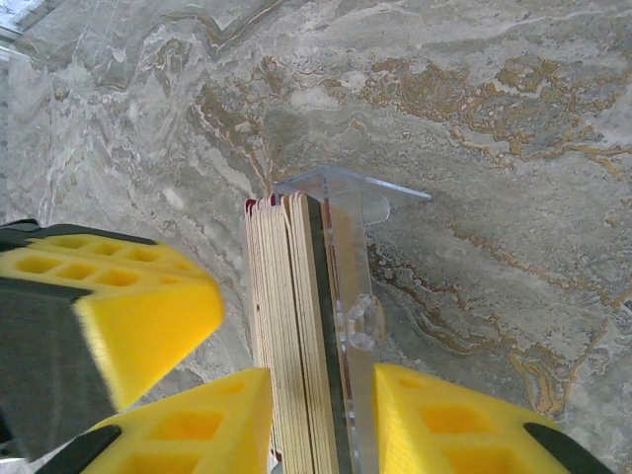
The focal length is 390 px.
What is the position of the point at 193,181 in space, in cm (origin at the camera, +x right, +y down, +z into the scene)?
(-10.2, -4.6, 31.5)

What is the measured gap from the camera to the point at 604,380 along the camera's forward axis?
0.155 m

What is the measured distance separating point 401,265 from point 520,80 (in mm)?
104

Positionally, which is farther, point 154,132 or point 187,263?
point 154,132

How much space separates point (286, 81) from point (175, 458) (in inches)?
9.52

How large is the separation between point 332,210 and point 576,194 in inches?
4.92

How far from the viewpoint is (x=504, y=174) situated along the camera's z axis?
178 millimetres

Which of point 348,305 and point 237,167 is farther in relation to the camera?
point 237,167

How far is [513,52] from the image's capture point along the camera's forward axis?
17.7cm

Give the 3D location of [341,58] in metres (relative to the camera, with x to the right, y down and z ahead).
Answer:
(0.014, -0.108, 0.232)

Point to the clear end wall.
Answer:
[349,296]

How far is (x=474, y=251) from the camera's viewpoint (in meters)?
0.186

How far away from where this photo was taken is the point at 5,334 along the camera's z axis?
0.325ft

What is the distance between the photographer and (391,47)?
21.3cm

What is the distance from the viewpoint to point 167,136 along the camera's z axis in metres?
0.337

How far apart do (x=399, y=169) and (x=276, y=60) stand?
0.123 meters

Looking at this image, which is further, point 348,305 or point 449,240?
point 449,240

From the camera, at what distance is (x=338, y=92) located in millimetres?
233
